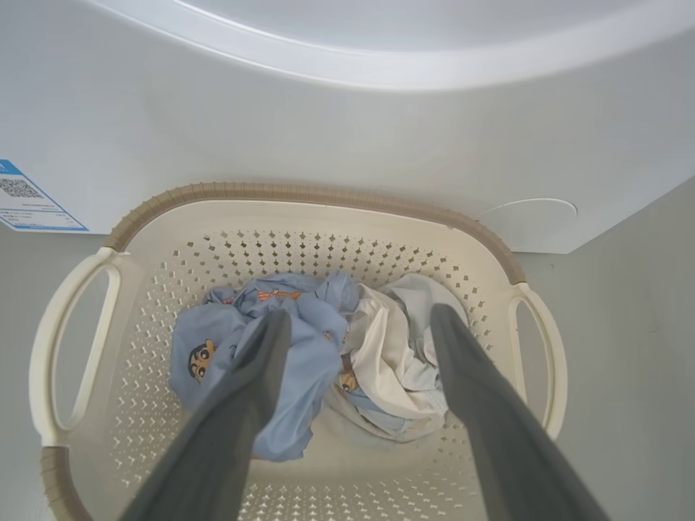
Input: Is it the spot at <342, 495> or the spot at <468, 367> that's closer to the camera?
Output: The spot at <468, 367>.
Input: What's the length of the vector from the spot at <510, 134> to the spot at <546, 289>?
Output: 9.9 inches.
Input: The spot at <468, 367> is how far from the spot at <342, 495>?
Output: 10.1 inches.
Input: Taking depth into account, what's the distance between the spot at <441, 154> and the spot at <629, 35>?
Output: 4.5 inches.
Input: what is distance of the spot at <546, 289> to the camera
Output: 15.8 inches.
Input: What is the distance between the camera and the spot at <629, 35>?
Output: 6.2 inches.
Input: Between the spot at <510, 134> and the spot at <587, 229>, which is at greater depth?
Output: The spot at <587, 229>.
